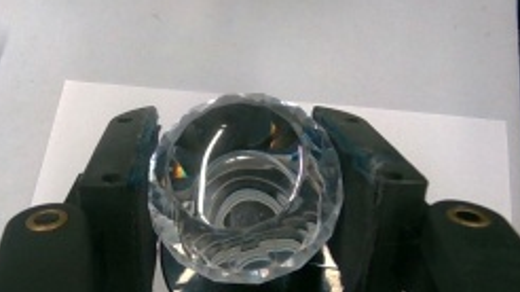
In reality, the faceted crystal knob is 38 millimetres wide.
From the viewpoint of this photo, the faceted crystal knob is 94 millimetres away.
